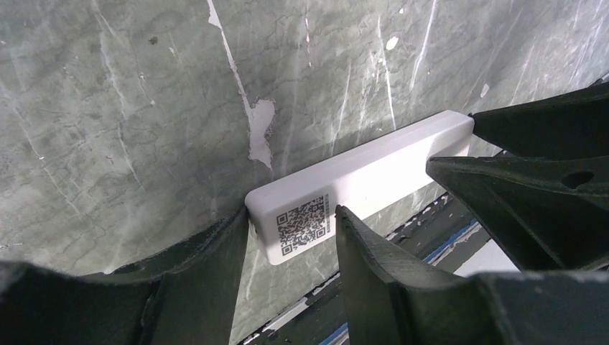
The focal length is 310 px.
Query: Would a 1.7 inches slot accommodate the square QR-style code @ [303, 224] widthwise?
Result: yes
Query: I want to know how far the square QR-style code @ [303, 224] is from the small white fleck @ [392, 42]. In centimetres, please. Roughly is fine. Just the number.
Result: 10
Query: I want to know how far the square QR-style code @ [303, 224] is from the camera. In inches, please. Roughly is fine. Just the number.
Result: 6
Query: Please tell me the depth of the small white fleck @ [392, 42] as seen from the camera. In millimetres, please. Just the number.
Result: 159
